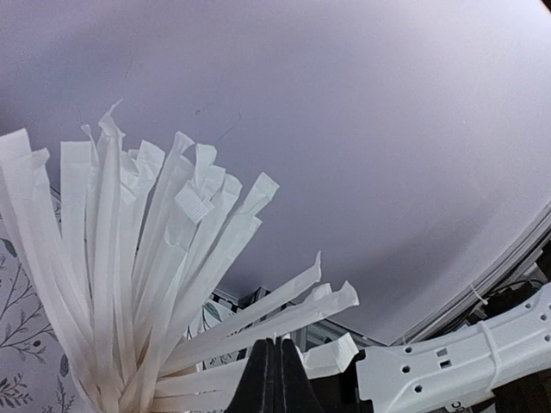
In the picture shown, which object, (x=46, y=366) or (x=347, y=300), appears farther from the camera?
(x=46, y=366)

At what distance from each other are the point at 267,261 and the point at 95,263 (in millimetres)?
304

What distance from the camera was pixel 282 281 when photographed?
0.43 meters

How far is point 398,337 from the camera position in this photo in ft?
1.55

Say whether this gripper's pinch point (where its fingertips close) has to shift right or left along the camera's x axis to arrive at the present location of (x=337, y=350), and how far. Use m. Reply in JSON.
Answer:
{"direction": "right", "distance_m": 0.025}

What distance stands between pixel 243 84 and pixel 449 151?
260mm

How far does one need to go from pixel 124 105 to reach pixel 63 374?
0.32 meters

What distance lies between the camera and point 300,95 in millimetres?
308

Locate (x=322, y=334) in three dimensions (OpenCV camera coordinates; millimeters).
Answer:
(78, 209, 430)

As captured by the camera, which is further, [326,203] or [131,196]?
[326,203]

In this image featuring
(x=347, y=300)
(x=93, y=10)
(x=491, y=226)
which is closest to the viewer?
(x=347, y=300)

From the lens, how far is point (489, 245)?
36.2 cm

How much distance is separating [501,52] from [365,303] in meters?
0.41

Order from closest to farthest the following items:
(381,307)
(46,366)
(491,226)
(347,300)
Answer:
(347,300), (46,366), (491,226), (381,307)

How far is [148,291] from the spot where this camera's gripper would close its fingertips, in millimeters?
89

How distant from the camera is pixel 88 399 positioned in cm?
12.1

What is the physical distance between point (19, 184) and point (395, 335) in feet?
1.84

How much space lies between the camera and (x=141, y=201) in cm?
14.0

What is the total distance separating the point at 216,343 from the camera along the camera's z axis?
0.15 metres

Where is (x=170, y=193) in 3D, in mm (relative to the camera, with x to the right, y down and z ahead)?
(-50, -5, 138)

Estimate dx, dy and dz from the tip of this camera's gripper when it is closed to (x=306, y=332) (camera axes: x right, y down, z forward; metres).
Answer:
(0.051, 0.146, 0.322)

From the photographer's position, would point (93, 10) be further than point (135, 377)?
Yes

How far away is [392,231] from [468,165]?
0.14 m

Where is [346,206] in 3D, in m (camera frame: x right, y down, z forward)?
(0.093, 0.006, 0.363)

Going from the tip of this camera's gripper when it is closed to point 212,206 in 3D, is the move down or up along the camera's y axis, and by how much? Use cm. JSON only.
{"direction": "up", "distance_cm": 5.0}

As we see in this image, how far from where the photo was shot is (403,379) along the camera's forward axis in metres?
0.17

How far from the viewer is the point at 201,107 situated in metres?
0.33
